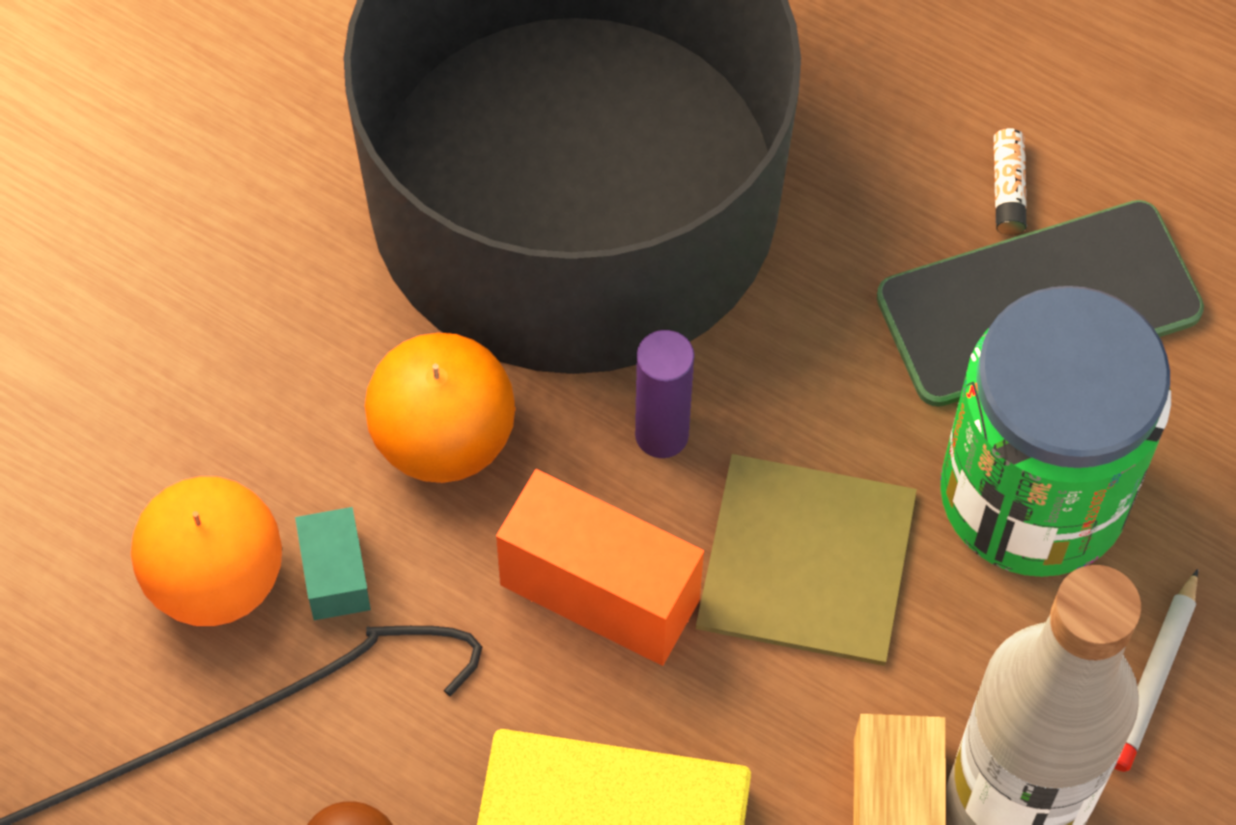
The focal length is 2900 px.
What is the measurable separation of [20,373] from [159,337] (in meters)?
0.065

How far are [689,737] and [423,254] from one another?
0.241 meters

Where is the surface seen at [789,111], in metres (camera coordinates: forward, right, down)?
(1.254, 0.074, -0.130)

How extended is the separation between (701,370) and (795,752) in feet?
0.615

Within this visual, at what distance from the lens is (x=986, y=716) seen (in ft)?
3.650

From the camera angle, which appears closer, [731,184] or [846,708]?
[846,708]

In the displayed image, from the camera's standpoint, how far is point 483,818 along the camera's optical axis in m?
1.208

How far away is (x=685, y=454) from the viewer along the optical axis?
1.309 meters

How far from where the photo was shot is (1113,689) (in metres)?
1.078

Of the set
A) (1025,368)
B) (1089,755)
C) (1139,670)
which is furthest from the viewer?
(1139,670)

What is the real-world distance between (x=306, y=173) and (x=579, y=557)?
26.2 cm

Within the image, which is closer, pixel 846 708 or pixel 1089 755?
pixel 1089 755

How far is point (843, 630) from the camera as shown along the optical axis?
1267mm

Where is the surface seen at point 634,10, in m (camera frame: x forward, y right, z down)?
(1.392, 0.008, -0.193)

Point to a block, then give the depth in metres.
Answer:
[332, 563], 1.258 metres

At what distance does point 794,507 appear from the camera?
129.3 cm

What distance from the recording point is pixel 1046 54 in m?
1.404

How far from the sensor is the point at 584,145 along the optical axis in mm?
1375
